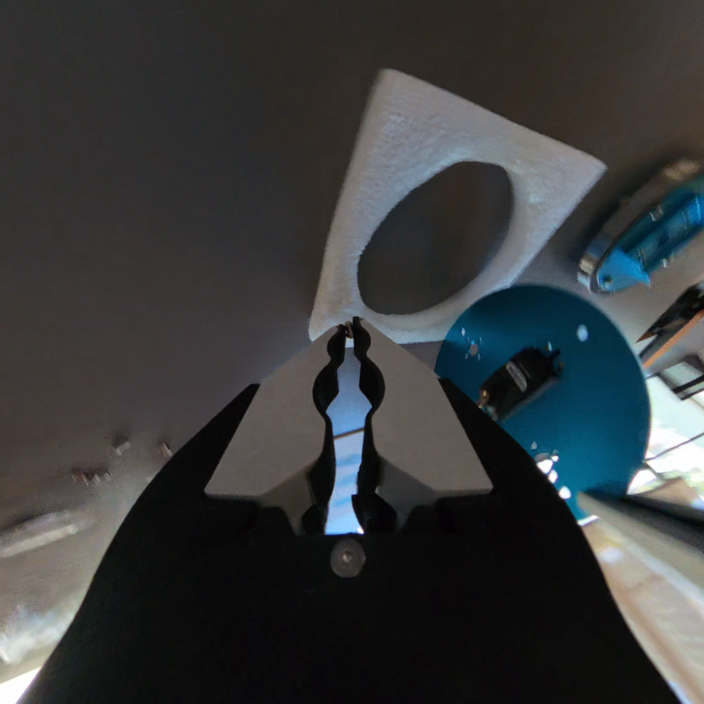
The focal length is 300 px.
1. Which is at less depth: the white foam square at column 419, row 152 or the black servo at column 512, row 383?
The white foam square
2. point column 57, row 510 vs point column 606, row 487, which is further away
Point column 57, row 510
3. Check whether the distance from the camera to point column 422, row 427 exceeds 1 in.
Yes
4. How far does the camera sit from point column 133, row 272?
Roughly 4.7 in
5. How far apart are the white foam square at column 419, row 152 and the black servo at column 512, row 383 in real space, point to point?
Roughly 4.4 in
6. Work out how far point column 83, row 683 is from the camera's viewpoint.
Roughly 1.5 in
